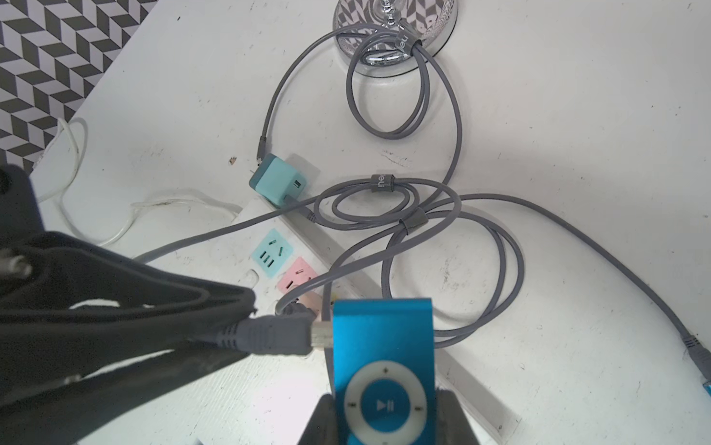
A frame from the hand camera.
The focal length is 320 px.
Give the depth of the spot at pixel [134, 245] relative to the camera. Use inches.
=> 15.6 in
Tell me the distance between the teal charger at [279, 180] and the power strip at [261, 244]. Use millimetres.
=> 65 mm
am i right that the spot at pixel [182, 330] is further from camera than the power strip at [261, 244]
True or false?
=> False
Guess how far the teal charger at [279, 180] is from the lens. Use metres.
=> 0.336 m
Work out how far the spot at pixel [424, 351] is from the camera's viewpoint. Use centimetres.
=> 9.5 cm
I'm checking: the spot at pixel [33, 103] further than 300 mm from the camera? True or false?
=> True
